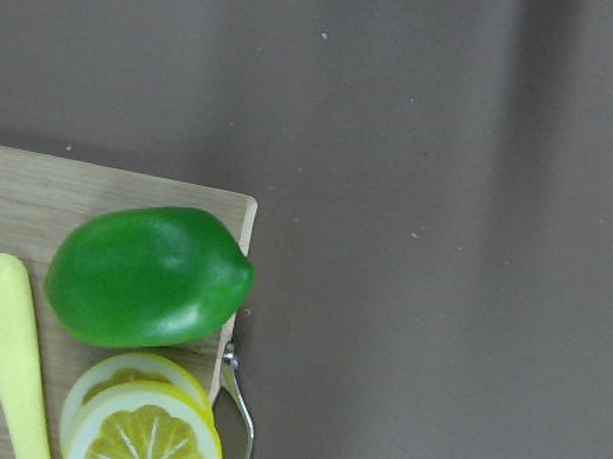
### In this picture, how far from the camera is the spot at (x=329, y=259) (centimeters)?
The camera is 27.0cm from the spot at (x=329, y=259).

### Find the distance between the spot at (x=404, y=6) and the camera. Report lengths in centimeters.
The depth is 26.8cm.

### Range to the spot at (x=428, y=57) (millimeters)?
About 267mm.

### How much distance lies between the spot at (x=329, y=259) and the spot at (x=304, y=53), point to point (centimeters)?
approx 8.7cm

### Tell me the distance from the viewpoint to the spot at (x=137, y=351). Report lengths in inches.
Roughly 10.1in from the viewpoint.

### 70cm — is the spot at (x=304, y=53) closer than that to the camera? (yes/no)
yes

